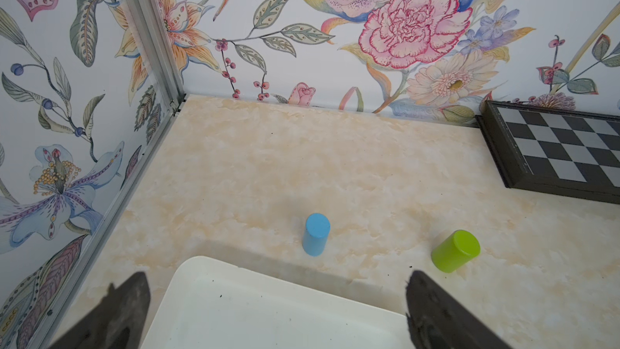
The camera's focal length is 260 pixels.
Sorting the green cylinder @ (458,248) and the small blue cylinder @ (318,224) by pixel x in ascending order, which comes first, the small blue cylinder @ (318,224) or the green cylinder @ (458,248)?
The small blue cylinder

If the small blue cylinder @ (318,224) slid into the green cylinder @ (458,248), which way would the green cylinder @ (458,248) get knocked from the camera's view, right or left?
Right

